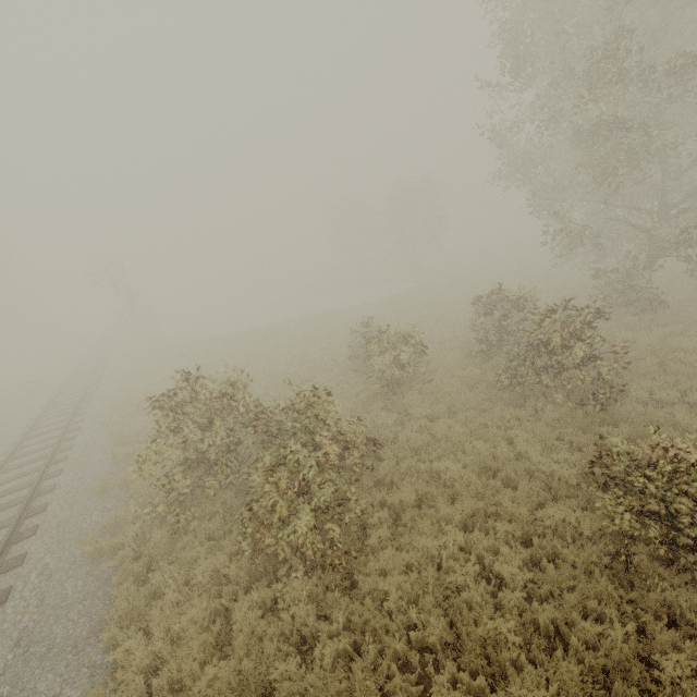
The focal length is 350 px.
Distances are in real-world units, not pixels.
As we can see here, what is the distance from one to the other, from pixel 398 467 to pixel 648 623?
4837 millimetres

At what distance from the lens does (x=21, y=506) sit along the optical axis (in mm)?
9164

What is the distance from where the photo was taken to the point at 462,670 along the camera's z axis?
4.75 meters

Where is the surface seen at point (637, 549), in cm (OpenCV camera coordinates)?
(442, 307, 533)

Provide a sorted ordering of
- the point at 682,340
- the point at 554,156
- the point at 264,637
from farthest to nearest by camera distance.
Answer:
the point at 554,156, the point at 682,340, the point at 264,637

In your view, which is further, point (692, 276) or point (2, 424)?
point (2, 424)

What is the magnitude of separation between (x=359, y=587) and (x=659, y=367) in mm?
11627

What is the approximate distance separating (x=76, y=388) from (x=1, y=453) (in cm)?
786

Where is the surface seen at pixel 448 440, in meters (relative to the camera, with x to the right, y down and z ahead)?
(2.74, 2.53, 9.59)

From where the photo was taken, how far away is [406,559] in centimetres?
623

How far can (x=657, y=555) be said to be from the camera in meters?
5.48

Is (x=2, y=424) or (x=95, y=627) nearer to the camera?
(x=95, y=627)

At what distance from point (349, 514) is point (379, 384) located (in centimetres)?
782

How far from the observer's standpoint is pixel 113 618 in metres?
6.19

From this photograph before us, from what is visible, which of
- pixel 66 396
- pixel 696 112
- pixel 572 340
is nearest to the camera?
pixel 572 340

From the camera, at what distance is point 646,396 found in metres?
9.43

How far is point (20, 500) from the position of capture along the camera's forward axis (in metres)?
9.83

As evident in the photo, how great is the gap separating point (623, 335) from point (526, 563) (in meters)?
11.2

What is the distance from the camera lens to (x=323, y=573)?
6145 mm

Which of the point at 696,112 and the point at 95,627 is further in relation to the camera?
the point at 696,112
